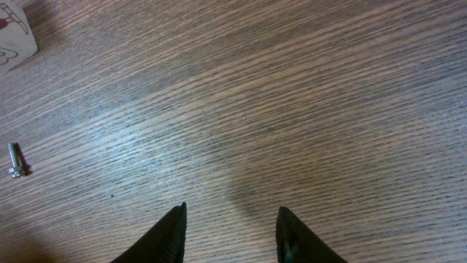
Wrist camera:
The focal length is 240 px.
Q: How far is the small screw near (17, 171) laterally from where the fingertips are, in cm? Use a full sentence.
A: The lateral offset of the small screw near (17, 171) from the gripper fingertips is 13.7 cm left.
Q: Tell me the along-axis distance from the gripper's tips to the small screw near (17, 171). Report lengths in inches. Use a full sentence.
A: Measured along the approach axis, the fingertips are short of the small screw near (17, 171) by 2.1 in.
